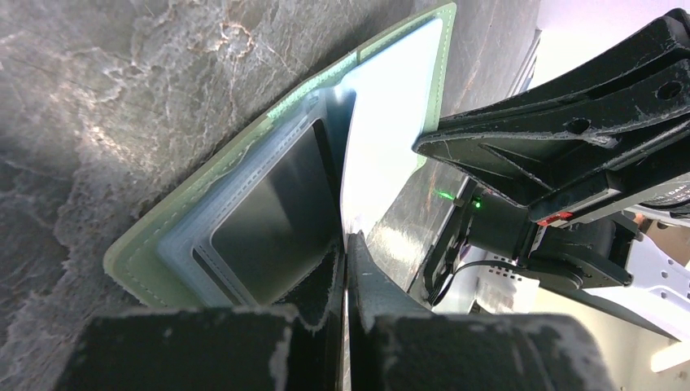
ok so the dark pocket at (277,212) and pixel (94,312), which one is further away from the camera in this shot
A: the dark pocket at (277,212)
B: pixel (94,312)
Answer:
A: the dark pocket at (277,212)
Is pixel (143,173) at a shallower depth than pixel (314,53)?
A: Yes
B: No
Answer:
A: Yes
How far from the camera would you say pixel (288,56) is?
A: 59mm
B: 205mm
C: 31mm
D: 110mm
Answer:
D: 110mm
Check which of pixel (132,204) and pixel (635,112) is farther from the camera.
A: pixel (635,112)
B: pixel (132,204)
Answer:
A: pixel (635,112)
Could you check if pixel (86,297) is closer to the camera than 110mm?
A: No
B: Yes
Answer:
B: Yes
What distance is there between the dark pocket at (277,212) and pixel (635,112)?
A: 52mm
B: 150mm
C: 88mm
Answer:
B: 150mm
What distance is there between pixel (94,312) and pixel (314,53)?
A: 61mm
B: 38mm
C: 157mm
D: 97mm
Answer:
D: 97mm
